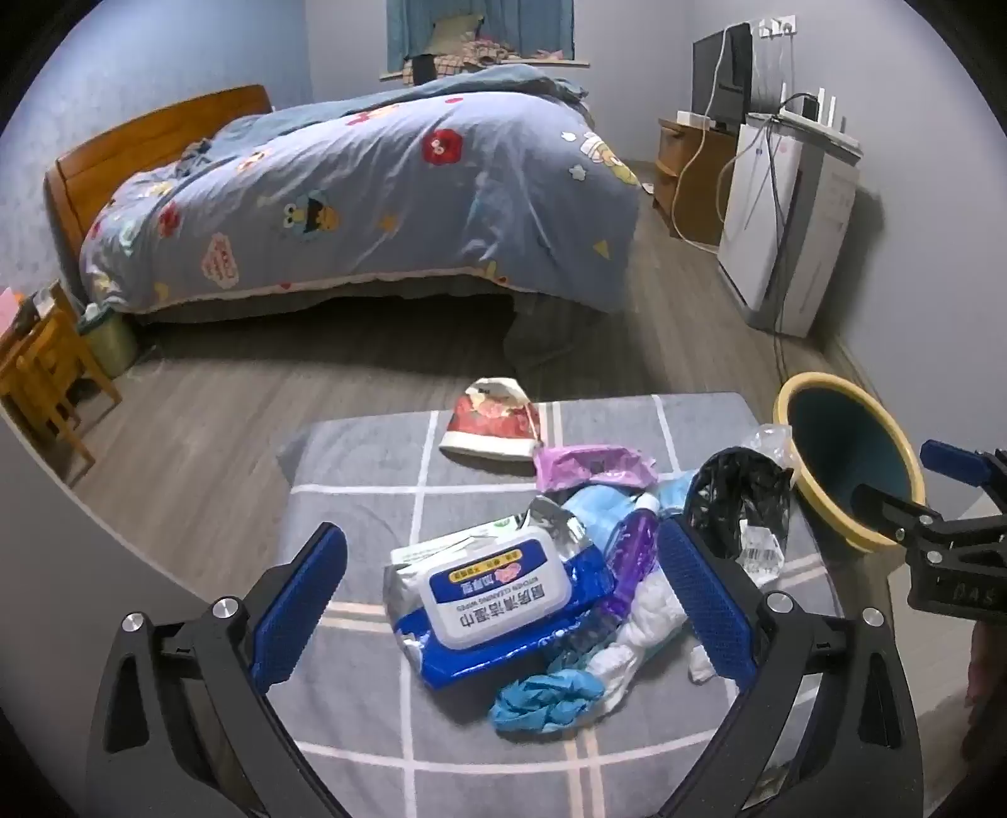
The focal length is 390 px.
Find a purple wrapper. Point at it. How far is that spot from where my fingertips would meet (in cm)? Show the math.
Where the fingertips would meet: pixel (503, 517), depth: about 13.1 cm
Purple wrapper: pixel (561, 467), depth: about 34.0 cm
Forward = object depth - fingertip depth = 34.0 - 13.1 = 20.9 cm
Right of the fingertips: about 5.1 cm
Down from the fingertips: about 1.1 cm
Straight-line distance = sqrt(forward^2 + right^2 + down^2) = sqrt(20.9^2 + 5.1^2 + 1.1^2) = 21.5 cm
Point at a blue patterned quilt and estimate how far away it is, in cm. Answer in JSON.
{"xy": [488, 174], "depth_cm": 57.7}
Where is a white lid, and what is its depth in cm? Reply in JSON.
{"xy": [648, 501], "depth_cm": 31.7}
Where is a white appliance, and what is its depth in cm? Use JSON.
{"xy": [778, 257], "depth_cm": 77.1}
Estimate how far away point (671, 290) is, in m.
1.075
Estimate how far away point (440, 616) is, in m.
0.220
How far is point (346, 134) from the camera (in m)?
0.597
